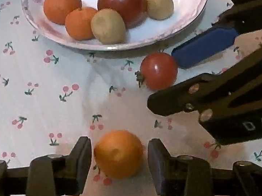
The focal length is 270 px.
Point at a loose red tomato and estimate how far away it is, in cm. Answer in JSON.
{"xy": [158, 71], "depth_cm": 19.5}
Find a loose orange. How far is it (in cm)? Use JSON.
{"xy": [118, 153], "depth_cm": 15.1}
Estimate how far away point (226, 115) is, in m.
0.11
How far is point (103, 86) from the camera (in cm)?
21.5
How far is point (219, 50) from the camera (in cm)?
17.3
